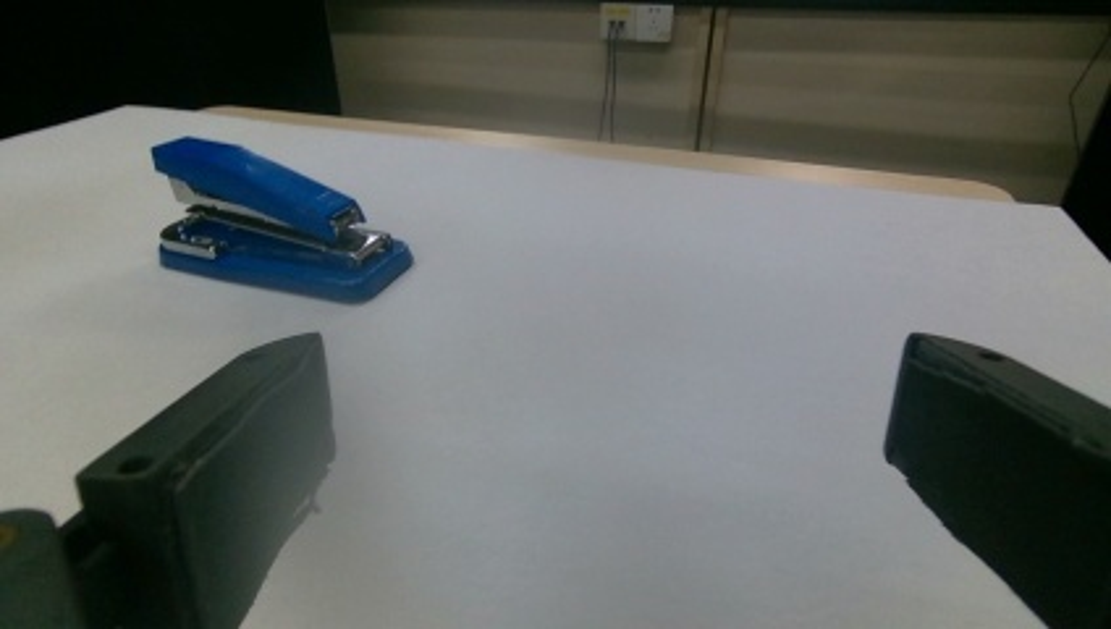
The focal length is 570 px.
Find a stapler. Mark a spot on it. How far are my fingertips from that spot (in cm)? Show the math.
Where the fingertips would meet: pixel (599, 357), depth ≈ 11.2 cm
Stapler: pixel (271, 231), depth ≈ 27.6 cm
Ahead = object depth - fingertip depth = 27.6 - 11.2 = 16.4 cm
Right of the fingertips ≈ -14.7 cm
Down from the fingertips ≈ -4.9 cm
Total distance = sqrt(ahead^2 + right^2 + down^2) = sqrt(16.4^2 + (-14.7)^2 + (-4.9)^2) = 22.6 cm
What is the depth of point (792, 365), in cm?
22.2
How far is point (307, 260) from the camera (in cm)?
27.2
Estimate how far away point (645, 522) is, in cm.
16.6
